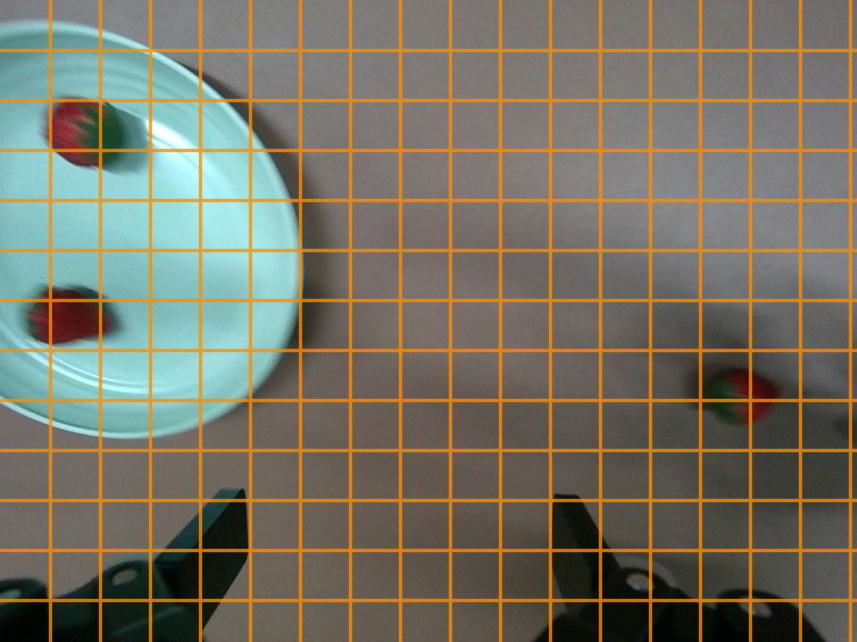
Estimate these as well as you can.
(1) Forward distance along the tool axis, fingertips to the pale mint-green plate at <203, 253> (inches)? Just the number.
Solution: 4.5
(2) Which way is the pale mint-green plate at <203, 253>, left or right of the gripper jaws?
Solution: left
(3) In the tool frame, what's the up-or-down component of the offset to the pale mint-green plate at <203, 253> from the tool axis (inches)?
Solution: 3.6 up
